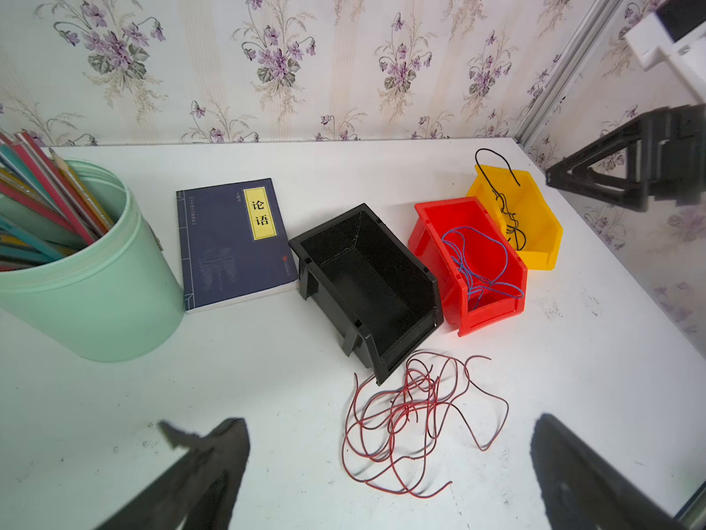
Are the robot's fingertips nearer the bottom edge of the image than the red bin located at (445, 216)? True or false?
True.
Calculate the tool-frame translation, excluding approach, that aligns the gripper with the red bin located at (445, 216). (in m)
0.086 meters to the right / 0.065 meters down.
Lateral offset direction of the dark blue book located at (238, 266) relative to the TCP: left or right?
Left.
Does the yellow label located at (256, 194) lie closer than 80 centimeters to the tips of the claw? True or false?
True.
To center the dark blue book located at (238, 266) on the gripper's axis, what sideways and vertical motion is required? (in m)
0.196 meters to the left / 0.090 meters down.
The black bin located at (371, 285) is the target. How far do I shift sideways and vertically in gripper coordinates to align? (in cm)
2.8 centimeters to the left / 13.4 centimeters down.
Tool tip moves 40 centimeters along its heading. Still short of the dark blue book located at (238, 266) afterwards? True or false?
False.
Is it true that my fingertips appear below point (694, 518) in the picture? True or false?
False.
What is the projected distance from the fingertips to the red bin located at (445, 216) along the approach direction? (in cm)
38.9 centimeters.
